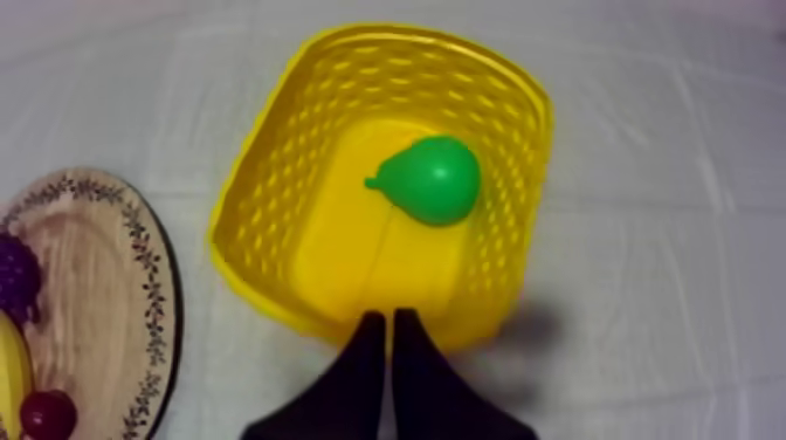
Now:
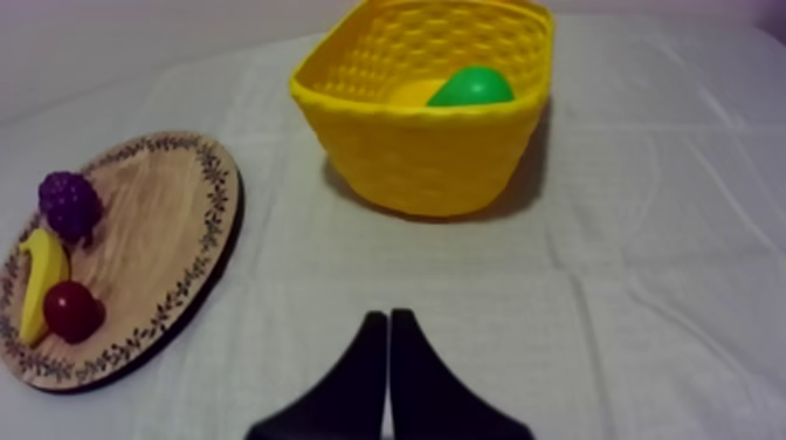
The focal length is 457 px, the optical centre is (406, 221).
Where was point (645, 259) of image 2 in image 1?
[577, 402]
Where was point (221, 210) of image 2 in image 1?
[160, 313]
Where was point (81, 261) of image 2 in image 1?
[35, 339]
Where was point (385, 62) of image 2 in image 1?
[331, 106]
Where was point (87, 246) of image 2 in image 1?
[36, 320]
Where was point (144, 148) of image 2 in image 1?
[67, 190]
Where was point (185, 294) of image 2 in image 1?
[146, 413]
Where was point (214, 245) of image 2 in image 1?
[162, 360]
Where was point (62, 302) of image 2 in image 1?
[38, 420]
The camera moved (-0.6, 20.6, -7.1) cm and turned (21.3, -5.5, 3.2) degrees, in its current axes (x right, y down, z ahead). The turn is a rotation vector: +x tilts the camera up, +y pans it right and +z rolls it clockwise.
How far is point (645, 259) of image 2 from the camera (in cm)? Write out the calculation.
Match in image 1: (577, 402)
Lens distortion: too large to triangulate
Estimated depth ~ 30.0 cm
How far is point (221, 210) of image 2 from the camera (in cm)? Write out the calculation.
Match in image 1: (160, 313)
Lens distortion: too large to triangulate
Estimated depth ~ 35.7 cm
